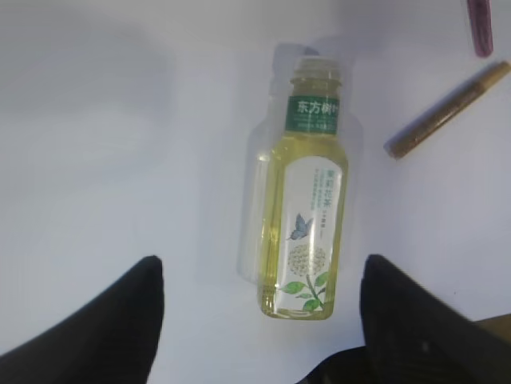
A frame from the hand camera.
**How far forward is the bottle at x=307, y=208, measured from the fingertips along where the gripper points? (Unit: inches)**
About 6.3 inches

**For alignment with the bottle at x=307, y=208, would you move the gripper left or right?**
Right

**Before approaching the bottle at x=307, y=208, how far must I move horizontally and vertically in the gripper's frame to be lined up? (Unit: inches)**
1.4 inches right and 2.0 inches down

